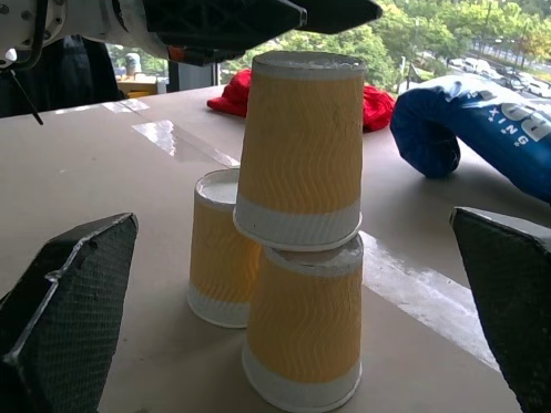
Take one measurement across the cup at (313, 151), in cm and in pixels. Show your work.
Real span ≈ 5.2 cm
Opposite edges: (243, 150), (362, 152)
Span in pixels = √((362 − 243)² + (152 − 150)²) = 119 px
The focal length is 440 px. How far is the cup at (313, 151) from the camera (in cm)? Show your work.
Depth = focal length × real span / span in pixels = 440 × 5.2 / 119 = 19.2 cm
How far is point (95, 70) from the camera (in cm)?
101.2
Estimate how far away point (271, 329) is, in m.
0.216
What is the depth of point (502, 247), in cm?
8.0
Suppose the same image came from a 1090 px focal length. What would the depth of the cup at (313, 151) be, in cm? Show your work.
Depth = focal length × real span / span in pixels = 1090 × 5.2 / 119 = 47.6 cm
